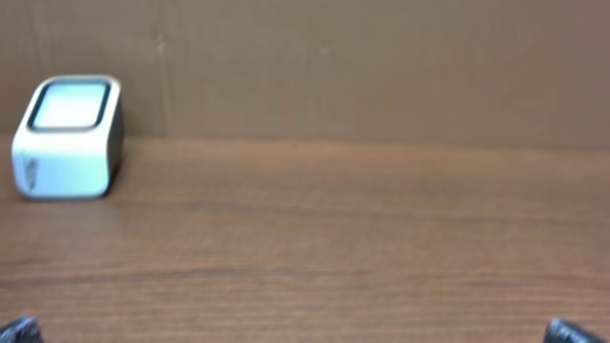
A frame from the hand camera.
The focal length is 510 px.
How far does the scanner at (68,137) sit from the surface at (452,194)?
About 38.5 cm.

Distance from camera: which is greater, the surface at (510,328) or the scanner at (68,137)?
The scanner at (68,137).

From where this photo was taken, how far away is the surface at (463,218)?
About 48.6 cm.

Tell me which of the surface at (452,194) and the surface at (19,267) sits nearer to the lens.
The surface at (19,267).

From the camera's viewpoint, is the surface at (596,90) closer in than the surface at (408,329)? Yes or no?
No.

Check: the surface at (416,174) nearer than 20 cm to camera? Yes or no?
No.

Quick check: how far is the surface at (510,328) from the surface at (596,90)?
About 38.0 cm.

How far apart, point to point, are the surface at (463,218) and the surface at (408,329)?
About 16.7 cm.

